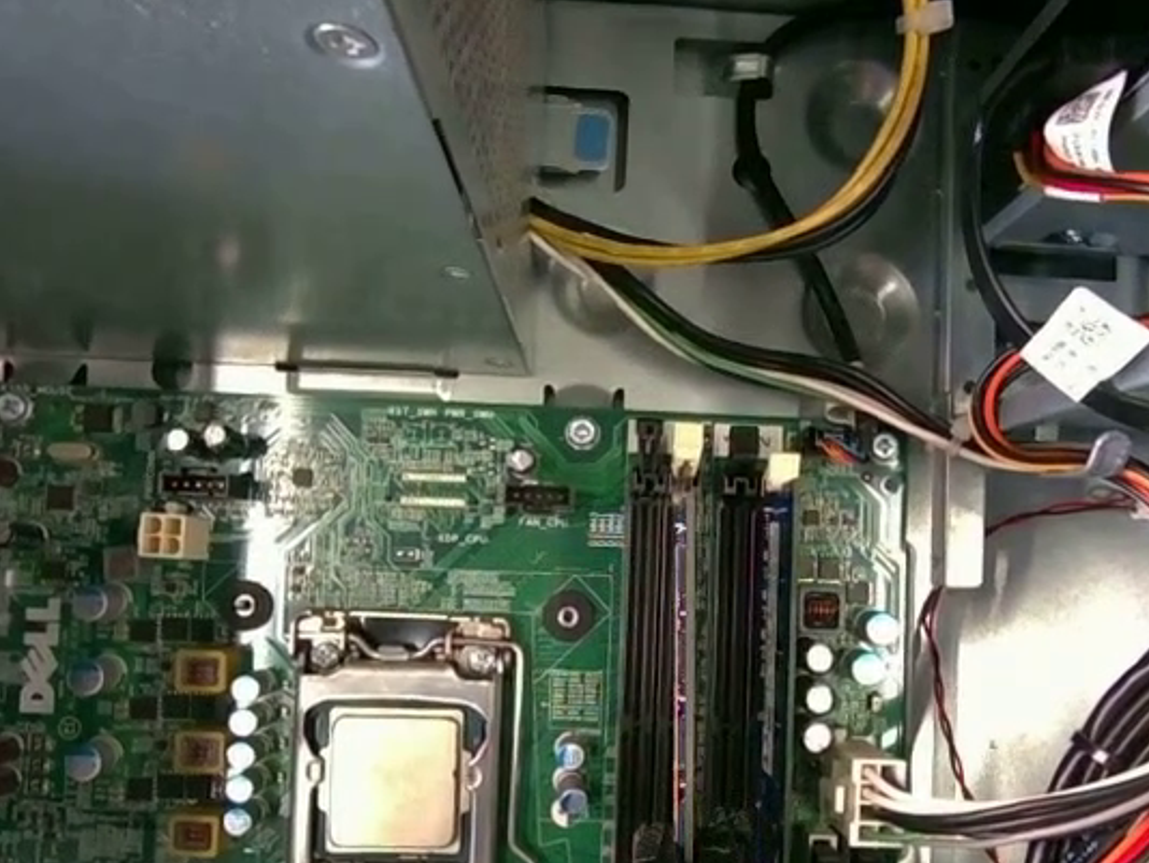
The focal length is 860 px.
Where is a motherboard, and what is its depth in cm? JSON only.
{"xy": [328, 681], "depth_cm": 19.3}
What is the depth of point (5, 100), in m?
0.086
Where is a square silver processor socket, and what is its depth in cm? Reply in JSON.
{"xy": [390, 793], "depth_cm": 19.1}
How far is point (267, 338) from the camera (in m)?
0.182
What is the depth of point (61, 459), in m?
0.196
